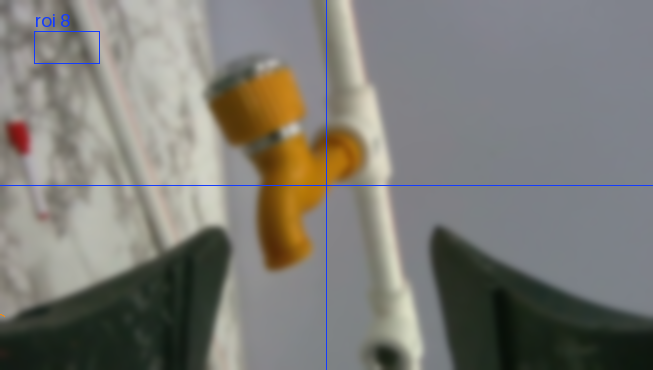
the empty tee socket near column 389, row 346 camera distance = 27.5 centimetres
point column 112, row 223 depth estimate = 53.0 centimetres
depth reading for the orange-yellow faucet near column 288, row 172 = 16.9 centimetres
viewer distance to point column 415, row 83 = 65.0 centimetres
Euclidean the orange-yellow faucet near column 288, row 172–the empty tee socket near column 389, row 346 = 16.8 centimetres
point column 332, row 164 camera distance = 20.8 centimetres
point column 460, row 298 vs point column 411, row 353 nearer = point column 460, row 298
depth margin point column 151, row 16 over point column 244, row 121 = 47.7 centimetres
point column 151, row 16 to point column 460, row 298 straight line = 68.8 centimetres
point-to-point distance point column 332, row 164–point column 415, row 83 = 49.1 centimetres
